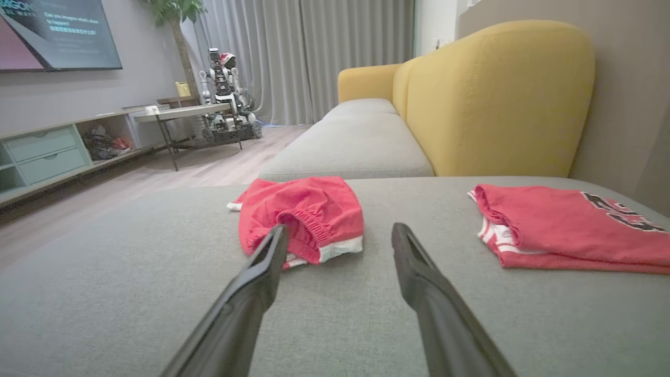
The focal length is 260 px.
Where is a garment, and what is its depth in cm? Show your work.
Pixel: (310, 203)
Edges: (294, 181), (297, 265)
Apparent size = sqrt((297 - 294)**2 + (265 - 181)**2) = 84 px
Physical size ~ 10.4 cm
Depth = focal length * physical size / apparent size = 260 * 10.4 / 84 = 32.2 cm
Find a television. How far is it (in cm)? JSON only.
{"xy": [54, 30], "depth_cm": 190.0}
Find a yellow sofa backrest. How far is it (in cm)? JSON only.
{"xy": [494, 93], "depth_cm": 60.2}
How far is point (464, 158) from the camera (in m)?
0.68
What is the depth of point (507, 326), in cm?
23.2
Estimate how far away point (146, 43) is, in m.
2.87
